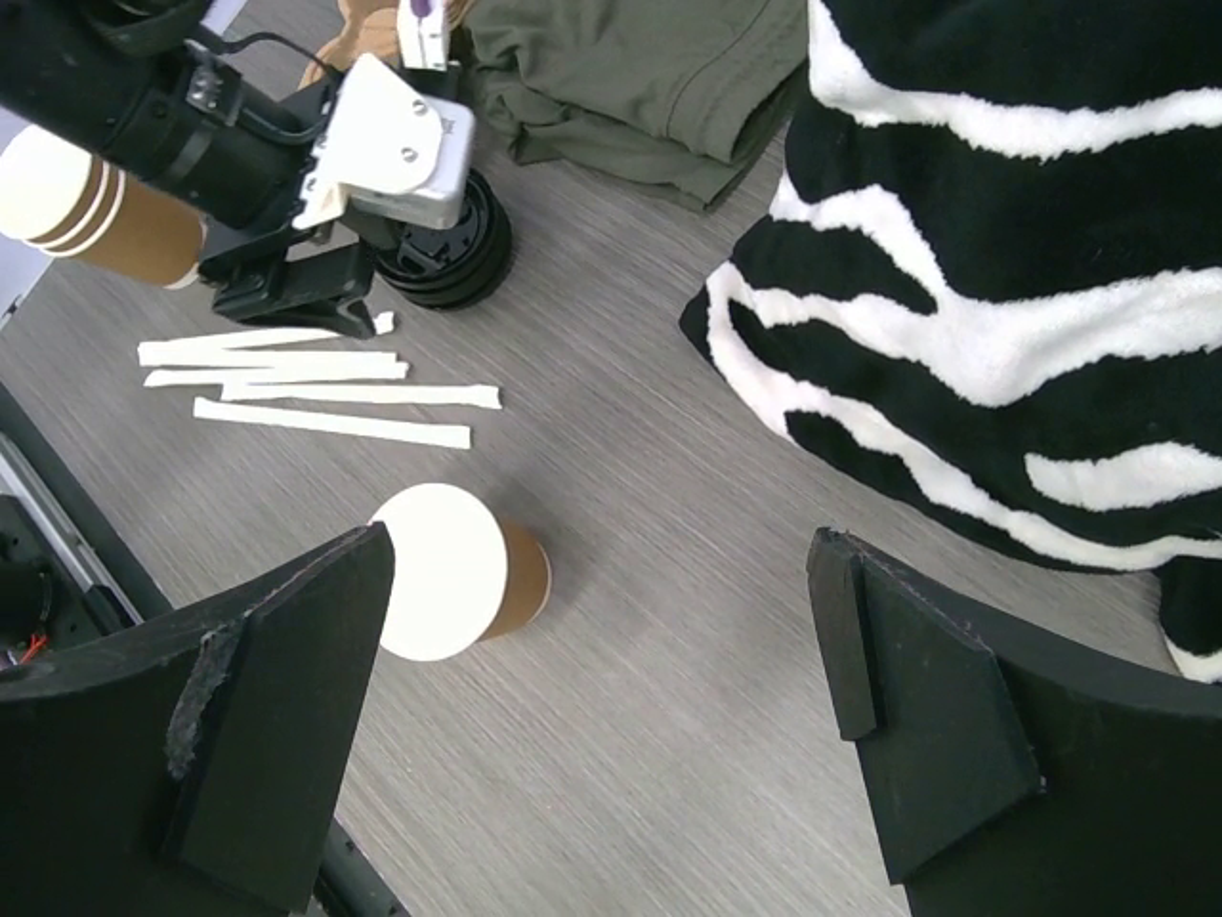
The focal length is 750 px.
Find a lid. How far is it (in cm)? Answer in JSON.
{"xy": [451, 554], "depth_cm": 37.3}
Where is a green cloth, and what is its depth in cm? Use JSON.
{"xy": [659, 94], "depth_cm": 44.8}
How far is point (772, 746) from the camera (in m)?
0.396
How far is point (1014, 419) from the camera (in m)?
0.304
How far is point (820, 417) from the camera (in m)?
0.396
